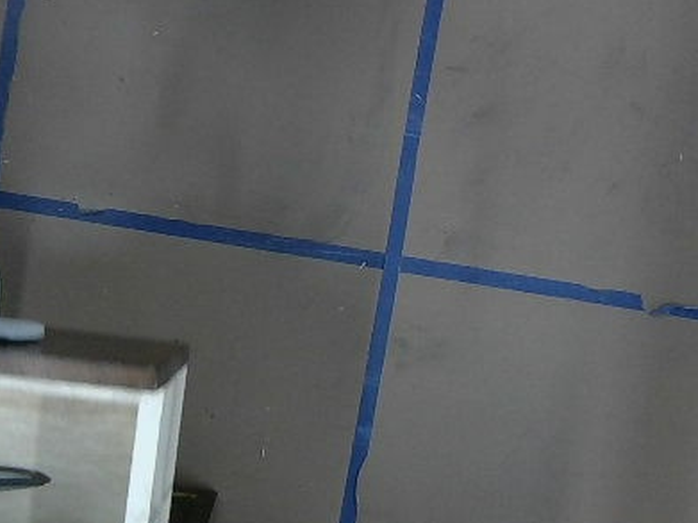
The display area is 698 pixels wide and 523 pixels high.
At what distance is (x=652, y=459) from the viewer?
510 millimetres

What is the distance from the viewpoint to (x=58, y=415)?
369 mm

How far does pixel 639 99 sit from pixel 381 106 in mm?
154

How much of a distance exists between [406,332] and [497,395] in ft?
0.22

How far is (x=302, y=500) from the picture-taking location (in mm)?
503

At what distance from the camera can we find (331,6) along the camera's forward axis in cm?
48.3

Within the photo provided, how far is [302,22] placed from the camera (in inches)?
19.03

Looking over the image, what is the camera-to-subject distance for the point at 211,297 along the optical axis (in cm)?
49.2

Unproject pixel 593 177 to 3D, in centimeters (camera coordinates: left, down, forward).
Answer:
(-14.5, -5.0, 49.7)

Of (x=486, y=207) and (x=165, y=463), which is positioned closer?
(x=165, y=463)

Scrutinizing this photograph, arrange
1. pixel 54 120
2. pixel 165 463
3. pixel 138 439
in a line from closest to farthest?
pixel 138 439, pixel 165 463, pixel 54 120

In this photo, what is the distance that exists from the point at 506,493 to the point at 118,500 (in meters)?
0.24

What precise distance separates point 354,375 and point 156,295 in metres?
0.13

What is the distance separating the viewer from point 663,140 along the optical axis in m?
0.50

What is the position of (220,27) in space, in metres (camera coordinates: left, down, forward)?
(0.075, -0.137, 0.481)

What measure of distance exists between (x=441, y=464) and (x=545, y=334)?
0.10 metres

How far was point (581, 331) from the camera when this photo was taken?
1.649 ft

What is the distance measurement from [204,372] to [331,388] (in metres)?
0.08

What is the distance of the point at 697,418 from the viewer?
1.670 ft

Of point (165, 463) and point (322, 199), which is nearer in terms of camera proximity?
point (165, 463)

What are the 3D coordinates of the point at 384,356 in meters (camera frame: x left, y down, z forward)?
(-0.021, 0.057, 0.499)

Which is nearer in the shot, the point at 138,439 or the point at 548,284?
the point at 138,439

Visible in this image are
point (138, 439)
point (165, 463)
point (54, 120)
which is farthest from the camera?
point (54, 120)
